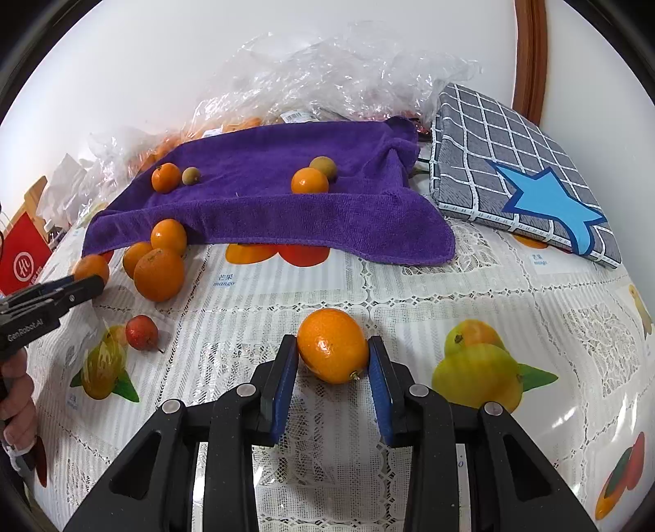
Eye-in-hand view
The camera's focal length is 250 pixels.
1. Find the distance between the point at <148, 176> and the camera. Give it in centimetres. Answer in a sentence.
The point at <148, 176> appears at a camera distance of 26.3 cm.
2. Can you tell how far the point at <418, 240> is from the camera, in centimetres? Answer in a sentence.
The point at <418, 240> sits 15.3 cm from the camera.
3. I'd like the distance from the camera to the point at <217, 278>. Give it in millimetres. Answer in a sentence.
Along the camera's viewing axis, the point at <217, 278> is 169 mm out.
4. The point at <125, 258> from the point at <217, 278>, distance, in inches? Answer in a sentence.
The actual distance between the point at <125, 258> and the point at <217, 278> is close to 3.6 in.
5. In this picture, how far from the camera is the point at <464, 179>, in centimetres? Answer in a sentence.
The estimated depth of the point at <464, 179> from the camera is 20.1 cm.
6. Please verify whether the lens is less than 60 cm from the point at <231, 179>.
yes
